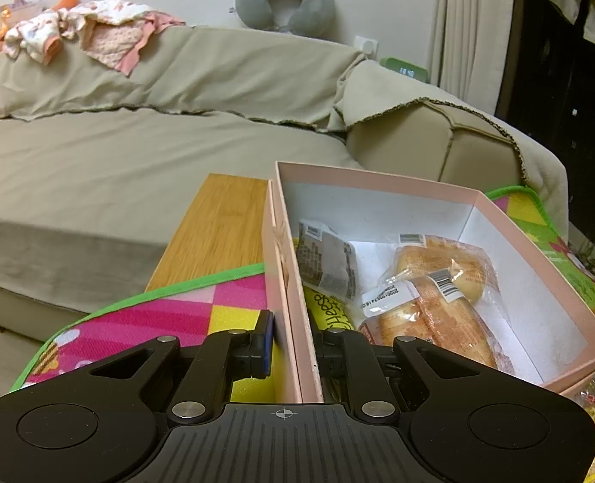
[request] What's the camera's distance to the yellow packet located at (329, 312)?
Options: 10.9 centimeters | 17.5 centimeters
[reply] 17.5 centimeters
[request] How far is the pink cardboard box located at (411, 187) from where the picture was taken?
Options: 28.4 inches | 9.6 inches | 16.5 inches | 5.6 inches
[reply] 9.6 inches
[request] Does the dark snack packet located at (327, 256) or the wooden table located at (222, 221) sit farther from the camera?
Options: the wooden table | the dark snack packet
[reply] the wooden table
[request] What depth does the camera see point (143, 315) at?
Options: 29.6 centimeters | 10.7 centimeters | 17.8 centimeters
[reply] 17.8 centimeters
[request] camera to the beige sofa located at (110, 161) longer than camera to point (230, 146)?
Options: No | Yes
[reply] No
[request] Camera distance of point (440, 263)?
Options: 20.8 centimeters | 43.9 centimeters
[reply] 20.8 centimeters
